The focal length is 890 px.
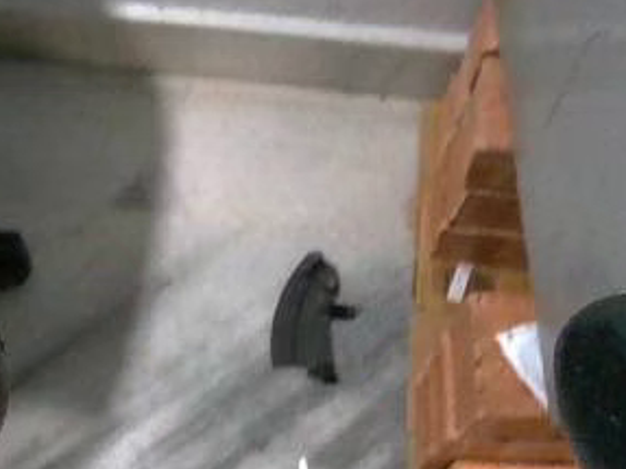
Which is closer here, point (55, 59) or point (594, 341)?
point (594, 341)

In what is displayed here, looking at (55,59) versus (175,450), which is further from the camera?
(55,59)

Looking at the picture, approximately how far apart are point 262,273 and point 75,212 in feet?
0.647

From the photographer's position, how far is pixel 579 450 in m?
0.100

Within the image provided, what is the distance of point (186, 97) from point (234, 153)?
84 mm

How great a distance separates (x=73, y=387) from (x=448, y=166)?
15.80 inches

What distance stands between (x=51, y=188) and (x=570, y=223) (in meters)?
0.526

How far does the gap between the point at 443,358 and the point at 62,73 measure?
50.7cm

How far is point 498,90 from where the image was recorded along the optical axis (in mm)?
744

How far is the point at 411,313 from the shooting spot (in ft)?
2.811

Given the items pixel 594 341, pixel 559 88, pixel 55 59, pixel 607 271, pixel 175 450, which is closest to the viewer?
pixel 594 341

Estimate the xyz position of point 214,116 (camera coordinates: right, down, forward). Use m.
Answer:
(-0.104, -0.121, 0.933)

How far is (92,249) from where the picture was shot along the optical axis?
33.81 inches

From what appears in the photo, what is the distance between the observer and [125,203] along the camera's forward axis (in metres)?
0.882

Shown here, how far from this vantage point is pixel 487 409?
62.3cm

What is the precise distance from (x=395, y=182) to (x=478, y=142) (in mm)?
197

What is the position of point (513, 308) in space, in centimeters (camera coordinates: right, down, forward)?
(13.8, 5.3, 63.4)

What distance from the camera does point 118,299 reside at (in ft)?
2.756

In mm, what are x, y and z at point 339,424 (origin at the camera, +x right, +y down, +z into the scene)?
(22, 172, 802)

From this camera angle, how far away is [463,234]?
815 mm

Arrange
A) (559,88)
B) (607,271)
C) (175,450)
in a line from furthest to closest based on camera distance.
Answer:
(175,450), (559,88), (607,271)

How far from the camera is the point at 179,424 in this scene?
79.1 centimetres

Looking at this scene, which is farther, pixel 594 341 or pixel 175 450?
pixel 175 450
